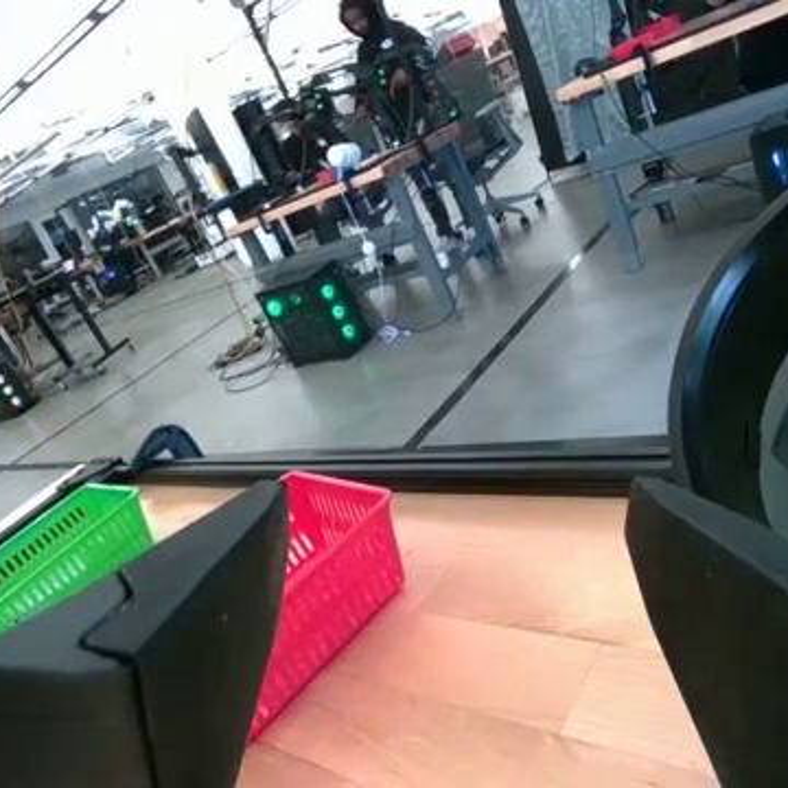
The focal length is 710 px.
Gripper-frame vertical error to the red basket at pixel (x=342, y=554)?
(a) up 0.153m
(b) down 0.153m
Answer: (b)
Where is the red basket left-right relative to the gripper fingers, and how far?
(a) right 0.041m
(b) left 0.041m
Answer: (b)
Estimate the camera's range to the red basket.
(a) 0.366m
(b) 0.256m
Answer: (a)
